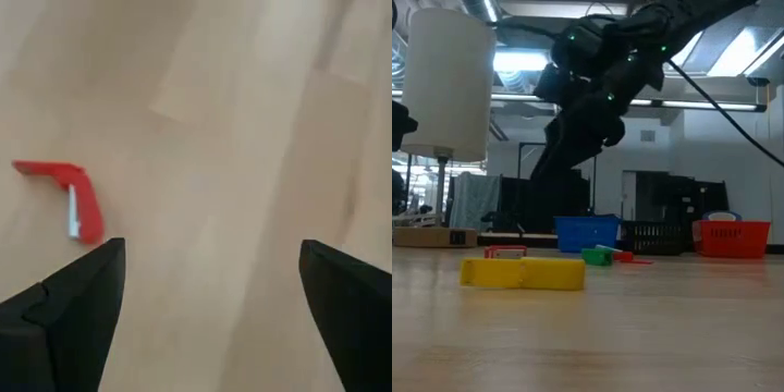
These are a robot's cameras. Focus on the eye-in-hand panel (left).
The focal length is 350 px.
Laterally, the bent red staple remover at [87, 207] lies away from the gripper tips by 6 cm to the left.
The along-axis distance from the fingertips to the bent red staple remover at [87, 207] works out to 8 cm.
